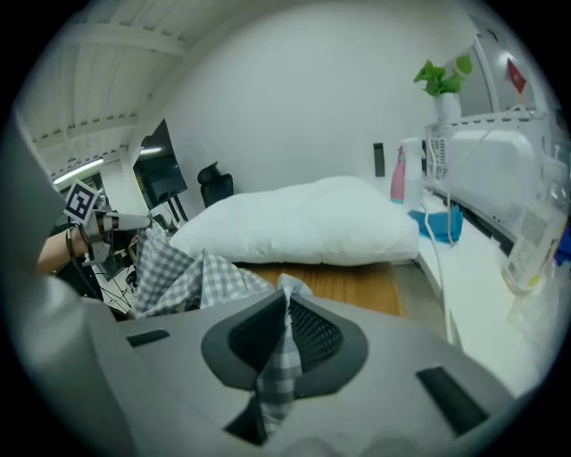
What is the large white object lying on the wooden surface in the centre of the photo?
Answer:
A white pillow
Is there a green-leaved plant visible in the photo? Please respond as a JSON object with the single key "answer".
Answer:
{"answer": "yes"}
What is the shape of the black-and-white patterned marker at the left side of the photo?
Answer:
The marker is square.
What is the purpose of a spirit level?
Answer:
A spirit level is used to check whether a surface is perfectly horizontal or vertical.
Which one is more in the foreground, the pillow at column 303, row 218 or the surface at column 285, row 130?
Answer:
pillow at column 303, row 218
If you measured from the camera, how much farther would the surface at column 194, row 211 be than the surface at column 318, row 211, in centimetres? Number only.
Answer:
151.1
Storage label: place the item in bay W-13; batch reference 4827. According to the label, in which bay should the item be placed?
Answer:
Bay W-13
